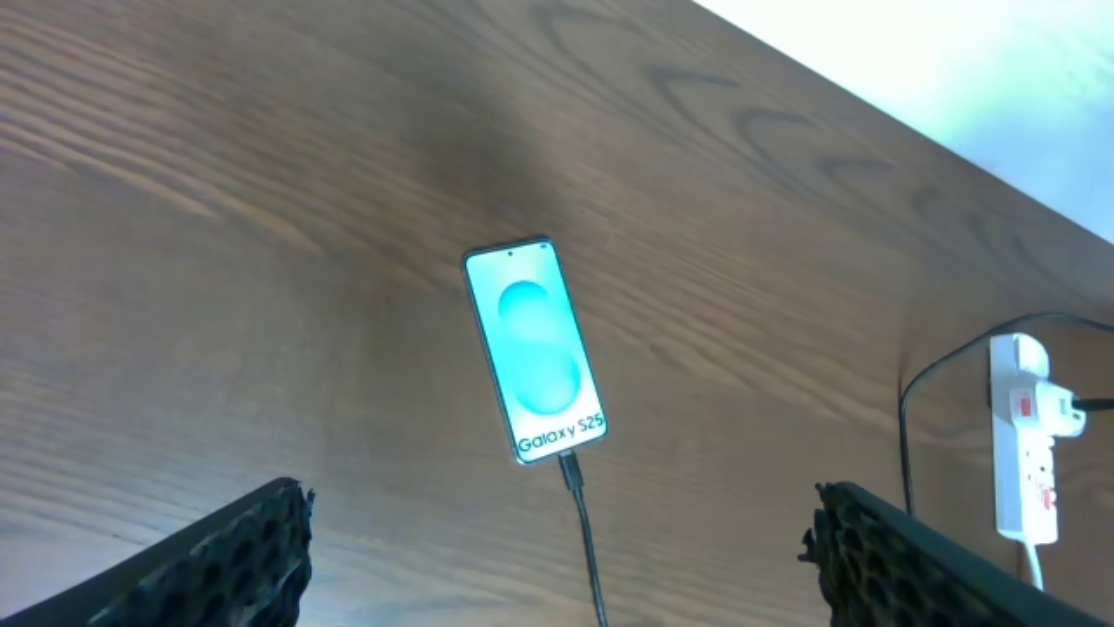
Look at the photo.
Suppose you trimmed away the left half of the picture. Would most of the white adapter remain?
Yes.

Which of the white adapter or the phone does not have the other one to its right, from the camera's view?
The white adapter.

